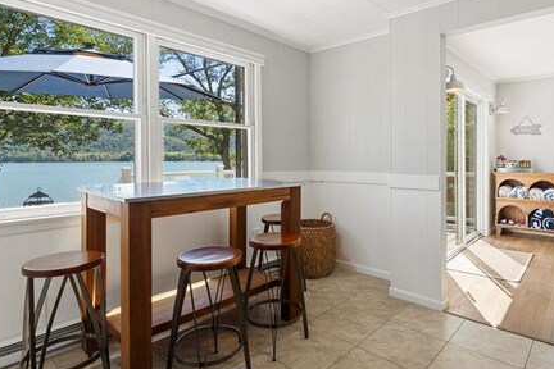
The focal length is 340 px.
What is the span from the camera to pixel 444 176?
2546 mm

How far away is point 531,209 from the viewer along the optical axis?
4.59 m

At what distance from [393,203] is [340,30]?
1754 mm

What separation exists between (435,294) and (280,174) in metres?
1.84

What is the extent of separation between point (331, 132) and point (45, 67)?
8.25ft

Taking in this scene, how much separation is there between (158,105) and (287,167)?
1.48m

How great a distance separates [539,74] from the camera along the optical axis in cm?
463

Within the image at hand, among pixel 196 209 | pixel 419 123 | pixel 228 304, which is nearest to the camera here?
pixel 196 209

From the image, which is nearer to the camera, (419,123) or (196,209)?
(196,209)

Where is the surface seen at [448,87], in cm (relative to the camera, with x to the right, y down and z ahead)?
(169, -95, 310)

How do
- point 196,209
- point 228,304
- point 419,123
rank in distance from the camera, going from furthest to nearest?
point 419,123 → point 228,304 → point 196,209

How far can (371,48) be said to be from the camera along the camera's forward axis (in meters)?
3.27

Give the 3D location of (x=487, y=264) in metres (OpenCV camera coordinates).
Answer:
(2.36, 0.89, 3.58)

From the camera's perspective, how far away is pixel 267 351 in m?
2.17

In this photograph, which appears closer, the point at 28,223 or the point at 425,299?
the point at 28,223

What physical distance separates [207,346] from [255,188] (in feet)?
3.42

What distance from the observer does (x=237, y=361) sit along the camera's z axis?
6.88 ft

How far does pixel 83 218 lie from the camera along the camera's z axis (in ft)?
7.39

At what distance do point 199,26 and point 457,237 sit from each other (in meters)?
3.76

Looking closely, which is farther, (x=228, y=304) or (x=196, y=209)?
(x=228, y=304)

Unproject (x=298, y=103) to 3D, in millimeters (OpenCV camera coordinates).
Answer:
(259, -926, 3764)

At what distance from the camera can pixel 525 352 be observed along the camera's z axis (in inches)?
77.8

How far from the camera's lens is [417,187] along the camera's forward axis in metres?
2.68
